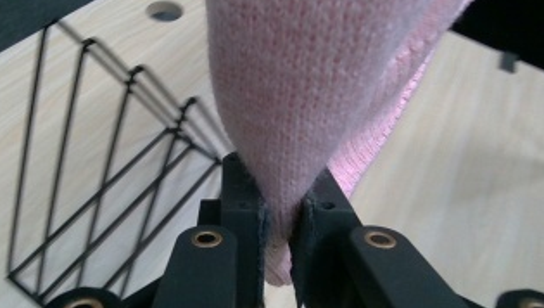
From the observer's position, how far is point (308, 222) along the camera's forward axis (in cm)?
8.2

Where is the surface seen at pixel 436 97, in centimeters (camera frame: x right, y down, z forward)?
(20.5, -7.1, 49.4)

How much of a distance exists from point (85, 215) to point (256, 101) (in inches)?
11.43

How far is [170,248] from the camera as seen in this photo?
1.012 ft

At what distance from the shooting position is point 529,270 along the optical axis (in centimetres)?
36.8

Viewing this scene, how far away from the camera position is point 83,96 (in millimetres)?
388

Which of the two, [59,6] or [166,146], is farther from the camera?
[59,6]

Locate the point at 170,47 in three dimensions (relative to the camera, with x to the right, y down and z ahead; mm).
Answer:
(-128, -133, 460)

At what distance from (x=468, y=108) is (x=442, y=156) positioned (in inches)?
4.01

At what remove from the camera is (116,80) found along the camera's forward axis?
0.410 metres

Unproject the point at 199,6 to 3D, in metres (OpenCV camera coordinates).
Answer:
(-0.103, -0.209, 0.522)

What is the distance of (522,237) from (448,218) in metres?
0.075

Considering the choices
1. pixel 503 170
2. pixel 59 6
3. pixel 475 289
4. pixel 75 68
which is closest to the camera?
pixel 475 289

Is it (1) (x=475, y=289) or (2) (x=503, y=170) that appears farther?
(2) (x=503, y=170)

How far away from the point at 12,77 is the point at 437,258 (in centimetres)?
47.1

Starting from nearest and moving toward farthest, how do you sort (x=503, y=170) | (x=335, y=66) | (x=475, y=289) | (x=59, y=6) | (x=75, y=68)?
(x=335, y=66) → (x=475, y=289) → (x=75, y=68) → (x=503, y=170) → (x=59, y=6)

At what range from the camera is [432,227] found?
37.5 cm

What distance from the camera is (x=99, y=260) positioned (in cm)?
29.1

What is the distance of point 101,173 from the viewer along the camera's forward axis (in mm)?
338

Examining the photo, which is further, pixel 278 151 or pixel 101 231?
pixel 101 231

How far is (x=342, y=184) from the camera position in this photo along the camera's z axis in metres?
0.134
